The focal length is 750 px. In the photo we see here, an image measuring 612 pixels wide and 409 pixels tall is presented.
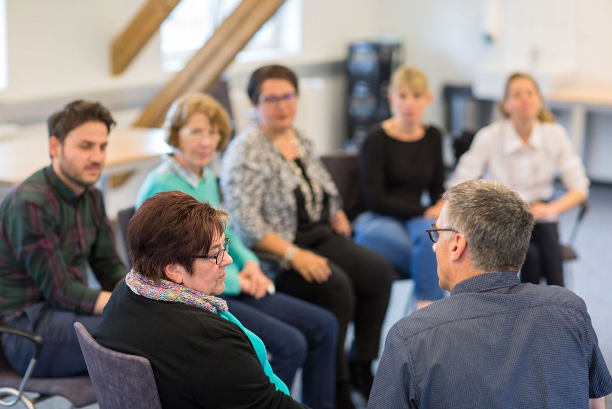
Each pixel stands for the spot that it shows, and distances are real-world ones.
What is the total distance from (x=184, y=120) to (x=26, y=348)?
3.12ft

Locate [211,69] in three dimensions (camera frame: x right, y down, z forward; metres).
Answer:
(-0.60, -0.86, 4.72)

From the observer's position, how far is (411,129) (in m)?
3.52

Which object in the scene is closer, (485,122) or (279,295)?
(279,295)

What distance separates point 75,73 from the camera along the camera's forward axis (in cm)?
466

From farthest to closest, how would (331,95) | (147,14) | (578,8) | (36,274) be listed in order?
(331,95), (578,8), (147,14), (36,274)

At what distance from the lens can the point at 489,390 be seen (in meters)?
1.41

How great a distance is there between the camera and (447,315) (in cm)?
146

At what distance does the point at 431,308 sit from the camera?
58.8 inches

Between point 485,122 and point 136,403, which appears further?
point 485,122

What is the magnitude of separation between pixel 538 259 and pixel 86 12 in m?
3.11

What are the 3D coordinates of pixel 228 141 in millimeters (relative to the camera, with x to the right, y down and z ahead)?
(-296, -239, 2834)

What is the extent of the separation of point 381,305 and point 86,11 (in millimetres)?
2851

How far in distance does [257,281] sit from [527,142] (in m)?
1.63

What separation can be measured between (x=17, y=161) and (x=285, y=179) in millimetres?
1303

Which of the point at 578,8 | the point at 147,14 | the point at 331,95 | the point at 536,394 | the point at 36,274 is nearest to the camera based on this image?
the point at 536,394

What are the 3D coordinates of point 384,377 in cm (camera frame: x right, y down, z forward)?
(15, 34, 145)

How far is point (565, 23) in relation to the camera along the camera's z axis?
6.12 metres

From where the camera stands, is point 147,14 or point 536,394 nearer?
point 536,394

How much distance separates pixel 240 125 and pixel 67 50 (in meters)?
1.56

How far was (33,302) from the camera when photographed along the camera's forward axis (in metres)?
2.26

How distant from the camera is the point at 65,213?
2.28 m

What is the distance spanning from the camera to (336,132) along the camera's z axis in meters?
7.23
